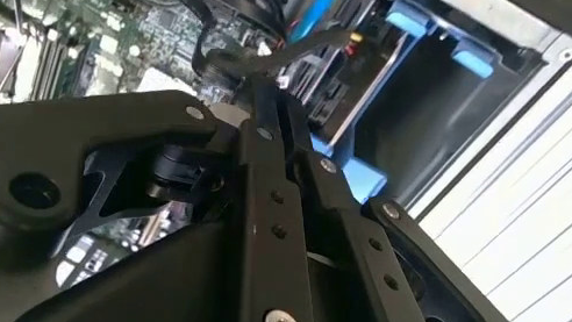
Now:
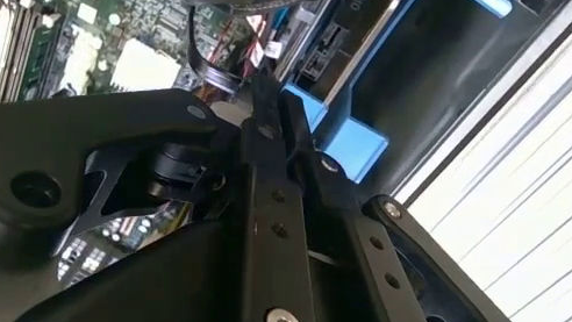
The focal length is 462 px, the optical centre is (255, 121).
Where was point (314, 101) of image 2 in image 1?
[320, 143]
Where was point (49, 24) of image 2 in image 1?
[74, 56]
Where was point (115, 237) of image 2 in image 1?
[135, 248]
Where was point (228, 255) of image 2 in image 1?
on the gripper
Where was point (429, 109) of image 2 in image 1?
[424, 146]
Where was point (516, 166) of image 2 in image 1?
[512, 184]
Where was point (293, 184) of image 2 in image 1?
on the gripper
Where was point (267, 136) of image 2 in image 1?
on the gripper
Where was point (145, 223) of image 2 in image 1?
[164, 235]
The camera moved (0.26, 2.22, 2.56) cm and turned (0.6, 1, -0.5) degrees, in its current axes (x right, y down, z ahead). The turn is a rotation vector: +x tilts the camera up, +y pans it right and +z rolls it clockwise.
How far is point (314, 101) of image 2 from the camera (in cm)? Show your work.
Match in image 1: (320, 143)
Lens distortion: small
Corrected for the turn = (320, 143) rotated by (-0.6, -1, 0.5) degrees = (312, 148)
Parallax in y = 148 − 101 = 47 px
Pixels from centre = 148 − 121 = 27 px
Depth = (focal length × move down − pixels from centre × move ahead) / parallax = (462 × 2.22 − 27 × 2.56) / 47 = (1025.64 − 69.12) / 47 = 956.52 / 47 = 20.4 cm
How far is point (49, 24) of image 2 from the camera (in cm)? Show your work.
Match in image 1: (74, 56)
Lens distortion: small
Corrected for the turn = (74, 56) rotated by (-0.6, -1, 0.5) degrees = (65, 59)
Parallax in y = 59 − 24 = 35 px
Pixels from centre = 59 − 121 = -62 px
Depth = (focal length × move down − pixels from centre × move ahead) / parallax = (462 × 2.22 − (-62) × 2.56) / 35 = (1025.64 − (-158.72)) / 35 = 1184.36 / 35 = 33.8 cm
